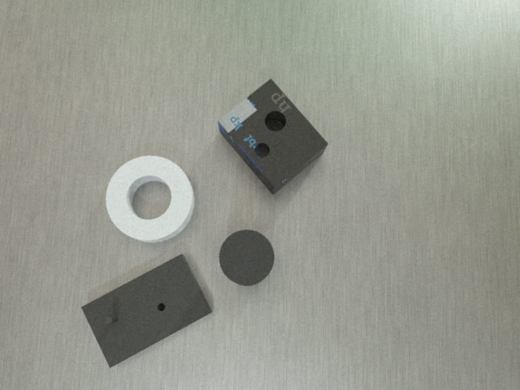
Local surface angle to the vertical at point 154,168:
90°
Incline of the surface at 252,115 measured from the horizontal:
0°
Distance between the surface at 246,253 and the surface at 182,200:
3.5 in
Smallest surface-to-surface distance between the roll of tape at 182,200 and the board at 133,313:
0.6 in
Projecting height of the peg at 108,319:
0.7 in
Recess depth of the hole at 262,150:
0.5 in
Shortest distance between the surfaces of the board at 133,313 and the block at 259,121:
3.1 in
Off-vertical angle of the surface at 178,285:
90°
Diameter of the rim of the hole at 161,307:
0.2 in
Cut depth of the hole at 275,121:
0.8 in
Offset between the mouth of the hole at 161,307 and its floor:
0.3 in
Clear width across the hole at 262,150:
0.4 in
